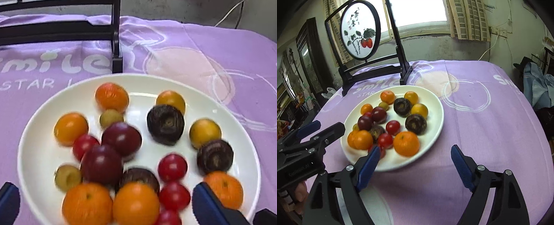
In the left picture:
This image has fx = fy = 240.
the spot at (166, 39) or the spot at (146, 215) farther away - the spot at (166, 39)
the spot at (145, 192) or the spot at (212, 29) farther away - the spot at (212, 29)
the spot at (234, 189) or the spot at (238, 30) farther away - the spot at (238, 30)
the spot at (116, 155) distance from viewpoint - 0.19 m
distance from the spot at (238, 30) to the spot at (234, 189) - 0.51 m
distance the spot at (145, 192) to the spot at (212, 29) - 0.49 m
spatial distance the spot at (166, 39) to the spot at (146, 215) - 0.39 m
